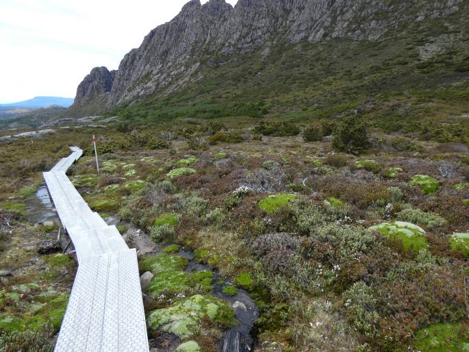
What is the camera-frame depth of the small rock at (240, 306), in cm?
663.3
